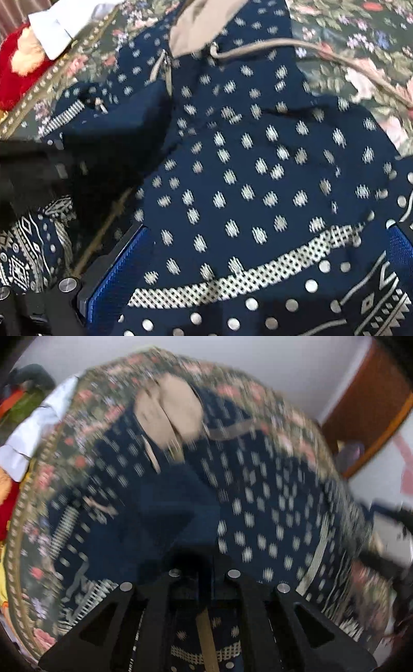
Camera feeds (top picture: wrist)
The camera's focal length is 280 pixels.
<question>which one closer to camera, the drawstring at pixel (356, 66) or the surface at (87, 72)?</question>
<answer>drawstring at pixel (356, 66)</answer>
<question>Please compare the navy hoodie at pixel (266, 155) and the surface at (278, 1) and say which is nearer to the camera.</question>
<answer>navy hoodie at pixel (266, 155)</answer>
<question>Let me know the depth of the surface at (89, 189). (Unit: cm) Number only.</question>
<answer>22.0</answer>
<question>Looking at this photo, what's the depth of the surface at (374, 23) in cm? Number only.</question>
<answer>25.2</answer>
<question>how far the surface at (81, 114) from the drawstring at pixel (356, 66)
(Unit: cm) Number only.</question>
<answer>35.6</answer>
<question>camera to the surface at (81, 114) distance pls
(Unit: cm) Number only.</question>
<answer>36.4</answer>
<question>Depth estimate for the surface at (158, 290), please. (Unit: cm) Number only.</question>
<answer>19.9</answer>
